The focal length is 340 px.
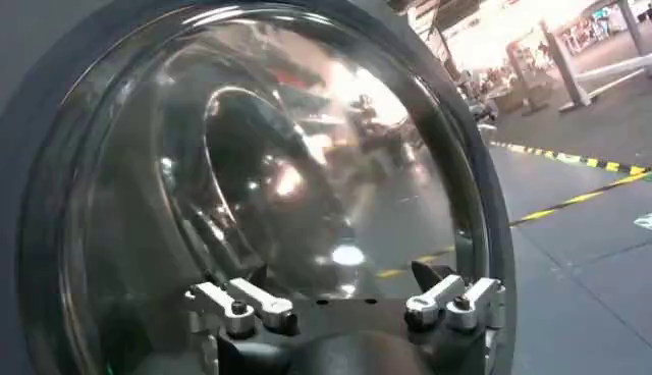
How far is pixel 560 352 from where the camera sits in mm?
771

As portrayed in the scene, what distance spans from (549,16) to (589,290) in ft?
10.929

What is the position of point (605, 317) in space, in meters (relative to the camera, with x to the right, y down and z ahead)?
(0.666, 0.300, 0.798)

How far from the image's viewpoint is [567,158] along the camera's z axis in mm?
2019

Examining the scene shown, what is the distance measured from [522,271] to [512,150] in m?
2.211

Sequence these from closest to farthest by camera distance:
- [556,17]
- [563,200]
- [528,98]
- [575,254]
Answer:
[575,254], [563,200], [556,17], [528,98]

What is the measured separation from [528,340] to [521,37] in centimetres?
551.7

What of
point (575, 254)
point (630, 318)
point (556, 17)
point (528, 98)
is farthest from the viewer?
point (528, 98)

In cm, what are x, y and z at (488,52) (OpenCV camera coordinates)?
(261.5, -225.5, 540.8)

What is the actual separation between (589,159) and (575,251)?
101.8cm

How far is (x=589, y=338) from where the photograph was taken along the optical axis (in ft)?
2.508

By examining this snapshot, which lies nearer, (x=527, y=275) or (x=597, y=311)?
(x=597, y=311)

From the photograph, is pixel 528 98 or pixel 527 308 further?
pixel 528 98

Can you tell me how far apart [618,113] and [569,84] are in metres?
1.015

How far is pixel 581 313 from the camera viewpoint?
84.7cm

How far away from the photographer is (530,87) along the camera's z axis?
5.095m

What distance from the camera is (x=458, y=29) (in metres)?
5.650

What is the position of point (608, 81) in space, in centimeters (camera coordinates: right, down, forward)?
(289.2, -113.7, 342.7)

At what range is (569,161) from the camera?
1958 mm

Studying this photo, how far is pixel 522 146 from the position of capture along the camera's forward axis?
9.826ft

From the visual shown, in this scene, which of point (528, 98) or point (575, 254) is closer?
point (575, 254)

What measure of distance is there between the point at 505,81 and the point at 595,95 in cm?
214.8

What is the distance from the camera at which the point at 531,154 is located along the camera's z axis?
8.428 ft
